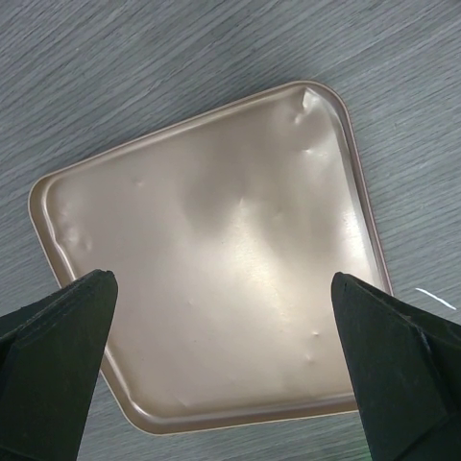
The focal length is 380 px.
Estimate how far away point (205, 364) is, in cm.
24.2
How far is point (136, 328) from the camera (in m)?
0.244
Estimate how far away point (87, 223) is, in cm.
22.7
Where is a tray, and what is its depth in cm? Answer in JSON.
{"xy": [225, 218], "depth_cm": 20.9}
